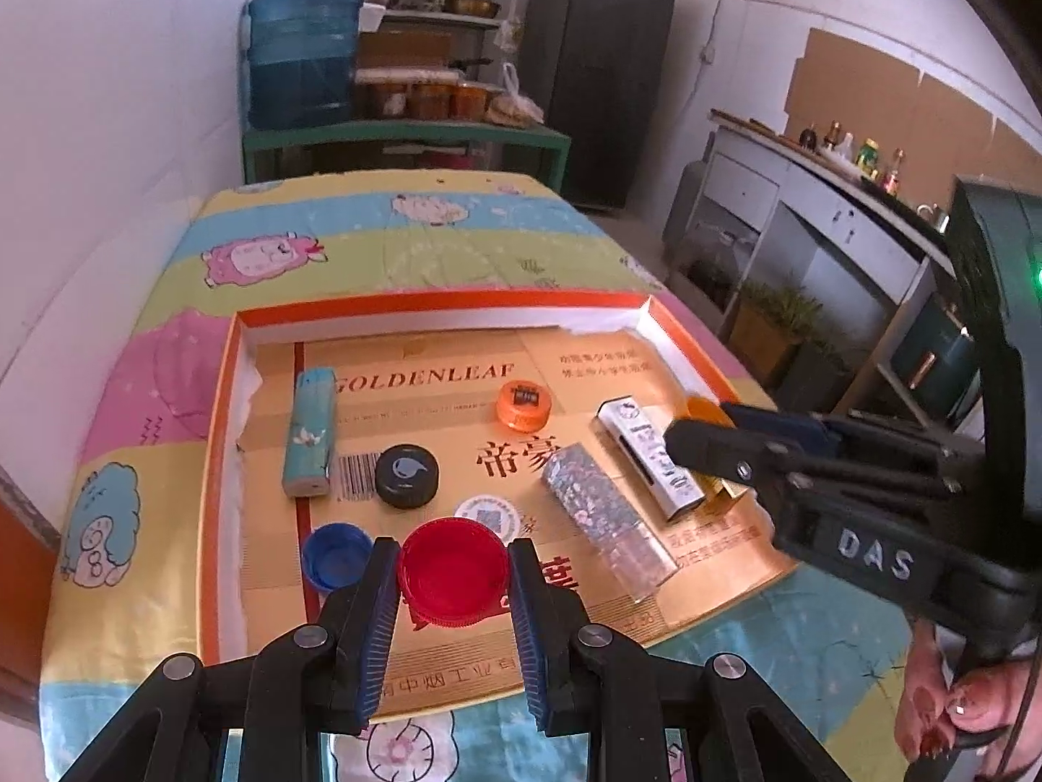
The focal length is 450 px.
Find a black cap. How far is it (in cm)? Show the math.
Pixel: (408, 475)
Edges: (406, 444), (406, 510)
Apparent span = 510 - 444 = 66 px
Real span: about 3.1 cm
Depth = focal length * real span / apparent span = 450 * 3.1 / 66 = 21.1 cm
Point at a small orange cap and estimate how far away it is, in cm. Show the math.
Pixel: (523, 405)
Edges: (497, 398), (549, 415)
Apparent span = sqrt((549 - 497)^2 + (415 - 398)^2) = 55 px
Real span: about 2.9 cm
Depth = focal length * real span / apparent span = 450 * 2.9 / 55 = 23.7 cm
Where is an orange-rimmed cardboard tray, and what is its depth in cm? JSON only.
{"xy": [437, 298], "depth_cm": 27.6}
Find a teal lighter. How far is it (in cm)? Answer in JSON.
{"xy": [308, 441], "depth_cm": 20.2}
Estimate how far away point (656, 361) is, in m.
0.305
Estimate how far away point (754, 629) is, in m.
0.174
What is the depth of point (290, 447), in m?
0.202
